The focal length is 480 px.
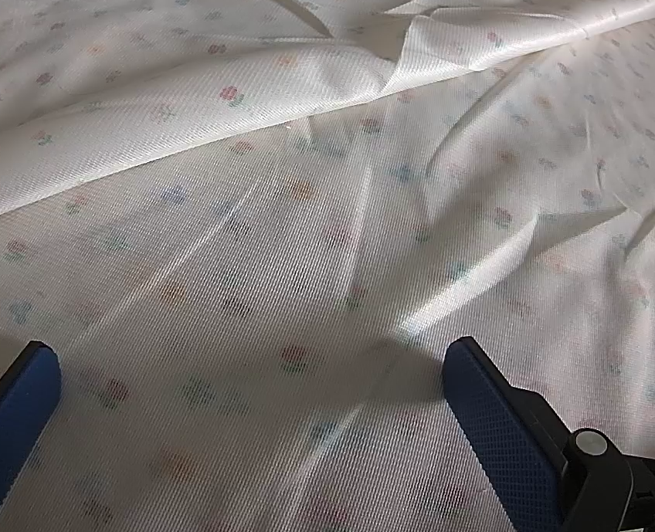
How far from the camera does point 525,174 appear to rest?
16.1cm

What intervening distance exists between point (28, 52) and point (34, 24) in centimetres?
2.9

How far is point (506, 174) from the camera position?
0.16 metres

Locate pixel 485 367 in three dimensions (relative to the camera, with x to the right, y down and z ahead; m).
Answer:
(0.036, 0.023, 0.102)

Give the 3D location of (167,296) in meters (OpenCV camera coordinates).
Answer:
(-0.042, 0.009, 0.122)

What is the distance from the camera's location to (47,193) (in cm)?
12.9

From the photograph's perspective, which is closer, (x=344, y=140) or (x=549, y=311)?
(x=549, y=311)

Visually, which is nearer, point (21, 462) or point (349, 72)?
point (21, 462)

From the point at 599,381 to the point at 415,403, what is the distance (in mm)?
61

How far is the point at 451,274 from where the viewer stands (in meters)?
0.14

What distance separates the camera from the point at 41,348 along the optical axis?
9.5 cm

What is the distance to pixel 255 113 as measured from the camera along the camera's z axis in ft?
0.48

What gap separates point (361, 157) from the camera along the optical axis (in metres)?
0.15

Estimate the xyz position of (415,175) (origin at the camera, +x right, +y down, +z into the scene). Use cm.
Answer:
(3.0, -2.9, 15.4)

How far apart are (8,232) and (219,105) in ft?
0.26

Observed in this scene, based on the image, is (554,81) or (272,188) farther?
(554,81)

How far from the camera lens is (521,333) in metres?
0.13

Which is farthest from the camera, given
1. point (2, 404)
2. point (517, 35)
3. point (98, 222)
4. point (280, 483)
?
point (517, 35)

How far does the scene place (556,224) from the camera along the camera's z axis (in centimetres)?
15.2

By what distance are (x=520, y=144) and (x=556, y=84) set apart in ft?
0.19

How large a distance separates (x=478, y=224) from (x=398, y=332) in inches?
1.85

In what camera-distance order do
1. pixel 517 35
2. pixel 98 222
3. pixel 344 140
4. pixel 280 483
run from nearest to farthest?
pixel 280 483 → pixel 98 222 → pixel 344 140 → pixel 517 35

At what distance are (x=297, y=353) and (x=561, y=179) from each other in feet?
0.39
